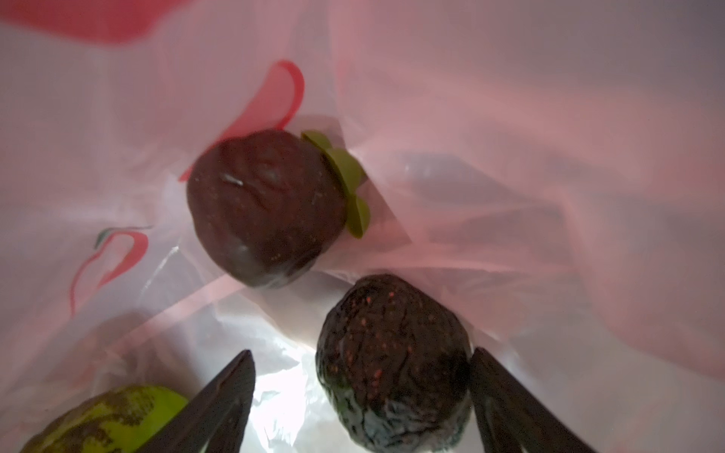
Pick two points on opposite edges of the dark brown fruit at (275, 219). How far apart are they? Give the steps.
Physical size ~ 5.5 cm
Edge pixels: (224, 141), (307, 268)
Size in the image = sqrt((307 - 224)**2 + (268 - 141)**2) = 152 px
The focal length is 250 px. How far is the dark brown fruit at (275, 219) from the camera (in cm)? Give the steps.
Depth = focal length * physical size / size in the image = 250 * 5.5 / 152 = 9.0 cm
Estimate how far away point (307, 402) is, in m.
0.141
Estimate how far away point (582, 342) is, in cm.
13.1
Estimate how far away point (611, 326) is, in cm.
13.0
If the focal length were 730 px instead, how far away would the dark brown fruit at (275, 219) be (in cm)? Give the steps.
Depth = focal length * physical size / size in the image = 730 * 5.5 / 152 = 26.4 cm
